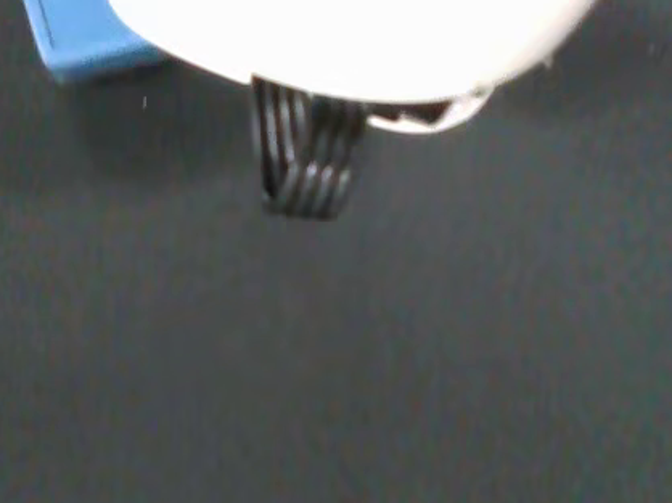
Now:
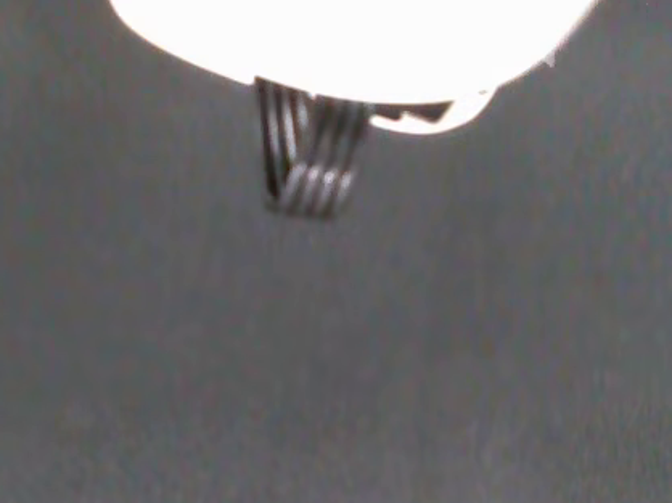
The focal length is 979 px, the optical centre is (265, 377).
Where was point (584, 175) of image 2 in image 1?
[474, 271]
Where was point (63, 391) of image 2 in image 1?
[8, 477]
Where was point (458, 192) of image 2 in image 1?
[366, 287]
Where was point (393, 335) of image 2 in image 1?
[313, 414]
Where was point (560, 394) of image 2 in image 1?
[468, 463]
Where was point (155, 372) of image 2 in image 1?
[95, 456]
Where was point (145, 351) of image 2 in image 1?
[86, 437]
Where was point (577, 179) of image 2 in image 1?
[469, 274]
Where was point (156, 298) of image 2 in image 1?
[96, 389]
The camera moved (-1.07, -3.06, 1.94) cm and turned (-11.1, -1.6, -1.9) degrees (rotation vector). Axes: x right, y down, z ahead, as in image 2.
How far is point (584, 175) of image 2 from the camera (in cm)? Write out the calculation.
Match in image 1: (474, 271)
Lens distortion: small
Corrected for the turn = (474, 271) rotated by (11.1, 1.6, 1.9) degrees = (519, 79)
Shift in y = 79 - 175 = -96 px
Pixels from centre = 79 - 377 = -298 px
Depth = (focal length × move down - pixels from centre × move ahead) / shift = (979 × (-3.06) - (-298) × 1.94) / (-96) = (-2995.74 - (-578.12)) / (-96) = -2417.62 / (-96) = 25.2 cm
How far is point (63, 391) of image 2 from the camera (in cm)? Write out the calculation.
Match in image 1: (8, 477)
Lens distortion: small
Corrected for the turn = (8, 477) rotated by (11.1, 1.6, 1.9) degrees = (37, 279)
Shift in y = 279 - 391 = -112 px
Pixels from centre = 279 - 377 = -98 px
Depth = (focal length × move down - pixels from centre × move ahead) / shift = (979 × (-3.06) - (-98) × 1.94) / (-112) = (-2995.74 - (-190.12)) / (-112) = -2805.62 / (-112) = 25.1 cm
